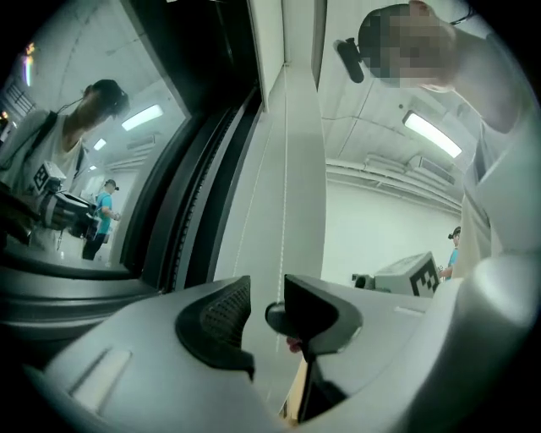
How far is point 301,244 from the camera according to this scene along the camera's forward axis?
26.2cm

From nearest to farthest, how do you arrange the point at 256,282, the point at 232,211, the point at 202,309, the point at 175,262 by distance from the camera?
the point at 202,309
the point at 175,262
the point at 256,282
the point at 232,211

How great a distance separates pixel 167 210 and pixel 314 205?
1.056 ft

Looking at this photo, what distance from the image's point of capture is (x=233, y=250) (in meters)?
0.274

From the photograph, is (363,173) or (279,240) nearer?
(279,240)

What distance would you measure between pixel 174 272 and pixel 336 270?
6.806 ft

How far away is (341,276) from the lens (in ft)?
5.522

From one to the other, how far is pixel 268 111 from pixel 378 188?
2.596 metres

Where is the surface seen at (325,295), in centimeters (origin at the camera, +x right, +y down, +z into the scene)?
(3.4, 4.8, 6.6)

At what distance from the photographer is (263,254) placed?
26.4 cm

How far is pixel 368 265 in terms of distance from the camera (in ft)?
5.512

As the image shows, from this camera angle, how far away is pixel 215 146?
27.4 cm

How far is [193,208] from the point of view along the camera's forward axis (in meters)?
0.232

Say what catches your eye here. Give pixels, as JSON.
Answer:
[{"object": "bead chain", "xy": [286, 169]}]

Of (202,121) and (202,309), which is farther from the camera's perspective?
(202,121)

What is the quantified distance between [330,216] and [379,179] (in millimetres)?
1069

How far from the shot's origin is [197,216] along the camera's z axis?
24.0 cm

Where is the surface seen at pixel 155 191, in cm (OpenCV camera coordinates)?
(-27.6, -5.8, 24.9)
